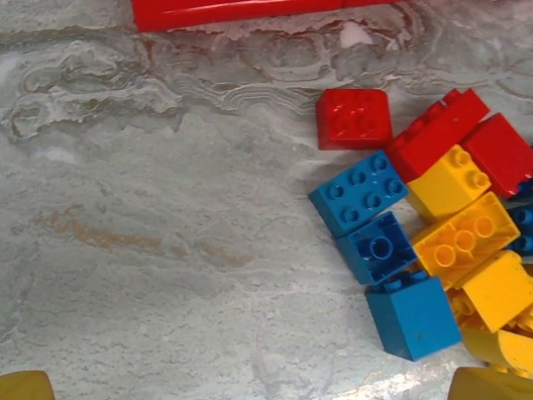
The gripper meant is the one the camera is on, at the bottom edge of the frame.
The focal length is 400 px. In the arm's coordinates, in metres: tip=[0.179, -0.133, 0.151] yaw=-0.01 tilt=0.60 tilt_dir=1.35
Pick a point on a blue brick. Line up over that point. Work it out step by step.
Blue brick: pixel (369, 187)
Where the gripper would land: (214, 338)
Offset right in the image ≈ 0.087 m
Offset up in the image ≈ 0.086 m
Image right, in the arm's axes = (cos(yaw), sin(yaw)) = (cos(-0.01), sin(-0.01)) = (1.000, -0.010)
Image up, in the arm's axes = (-sin(yaw), cos(yaw)) = (0.010, 1.000)
Move = offset right * image right + offset up * image up = 0.087 * (1.000, -0.010) + 0.086 * (0.010, 1.000) = (0.088, 0.085) m
New position = tip + move = (0.179, -0.133) + (0.088, 0.085) = (0.267, -0.048) m
Length of the move = sqrt(0.088^2 + 0.085^2) = 0.122 m
Lined up already (within 0.02 m)? 0.122 >= 0.02, so no
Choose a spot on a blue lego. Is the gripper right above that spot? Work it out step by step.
Blue lego: pixel (410, 307)
Where the gripper would land: (214, 338)
Offset right in the image ≈ 0.103 m
Offset up in the image ≈ 0.017 m
Image right, in the arm's axes = (cos(yaw), sin(yaw)) = (cos(-0.01), sin(-0.01)) = (1.000, -0.010)
Image up, in the arm's axes = (-sin(yaw), cos(yaw)) = (0.010, 1.000)
Move = offset right * image right + offset up * image up = 0.103 * (1.000, -0.010) + 0.017 * (0.010, 1.000) = (0.103, 0.016) m
New position = tip + move = (0.179, -0.133) + (0.103, 0.016) = (0.282, -0.117) m
Length of the move = sqrt(0.103^2 + 0.016^2) = 0.104 m
Lined up (within 0.02 m)? 0.104 >= 0.02, so no
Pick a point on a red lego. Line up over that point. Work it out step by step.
Red lego: pixel (353, 116)
Where the gripper would land: (214, 338)
Offset right in the image ≈ 0.079 m
Offset up in the image ≈ 0.129 m
Image right, in the arm's axes = (cos(yaw), sin(yaw)) = (cos(-0.01), sin(-0.01)) = (1.000, -0.010)
Image up, in the arm's axes = (-sin(yaw), cos(yaw)) = (0.010, 1.000)
Move = offset right * image right + offset up * image up = 0.079 * (1.000, -0.010) + 0.129 * (0.010, 1.000) = (0.080, 0.128) m
New position = tip + move = (0.179, -0.133) + (0.080, 0.128) = (0.259, -0.005) m
Length of the move = sqrt(0.080^2 + 0.128^2) = 0.151 m
Lined up already (within 0.02 m)? 0.151 >= 0.02, so no
